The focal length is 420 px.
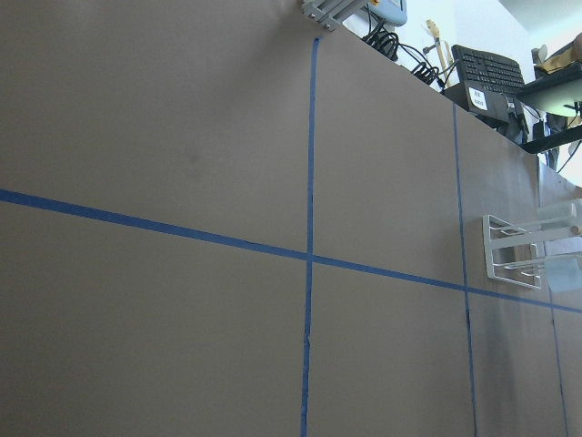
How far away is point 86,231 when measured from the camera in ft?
1.287

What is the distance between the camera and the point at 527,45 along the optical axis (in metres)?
1.607

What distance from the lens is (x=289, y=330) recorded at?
51.9cm

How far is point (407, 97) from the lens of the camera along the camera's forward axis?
0.793 m

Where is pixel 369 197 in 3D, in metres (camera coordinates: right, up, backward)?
(0.123, 0.038, -0.665)

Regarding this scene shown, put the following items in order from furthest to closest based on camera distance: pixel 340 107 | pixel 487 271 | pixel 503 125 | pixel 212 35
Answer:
1. pixel 503 125
2. pixel 487 271
3. pixel 340 107
4. pixel 212 35

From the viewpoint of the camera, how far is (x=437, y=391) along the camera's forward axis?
68.3 centimetres

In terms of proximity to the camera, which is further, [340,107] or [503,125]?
[503,125]

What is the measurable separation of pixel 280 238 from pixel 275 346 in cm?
13.2

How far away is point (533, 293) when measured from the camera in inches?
38.74

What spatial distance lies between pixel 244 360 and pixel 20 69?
1.188ft

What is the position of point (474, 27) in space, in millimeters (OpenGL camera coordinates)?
(566, 598, -1306)

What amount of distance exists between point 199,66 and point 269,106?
106 mm

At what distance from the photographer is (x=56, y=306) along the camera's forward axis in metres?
0.365

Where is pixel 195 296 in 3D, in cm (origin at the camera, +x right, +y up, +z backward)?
(-10.2, -8.0, -44.8)

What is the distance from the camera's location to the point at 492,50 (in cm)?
136.7

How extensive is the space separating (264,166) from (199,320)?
20.9 centimetres

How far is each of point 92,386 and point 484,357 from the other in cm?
69.0

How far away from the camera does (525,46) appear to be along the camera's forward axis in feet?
5.181

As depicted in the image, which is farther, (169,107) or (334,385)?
(334,385)

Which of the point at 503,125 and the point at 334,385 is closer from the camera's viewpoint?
the point at 334,385

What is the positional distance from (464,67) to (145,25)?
96.8 cm

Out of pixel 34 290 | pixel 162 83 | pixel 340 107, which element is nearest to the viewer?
pixel 34 290
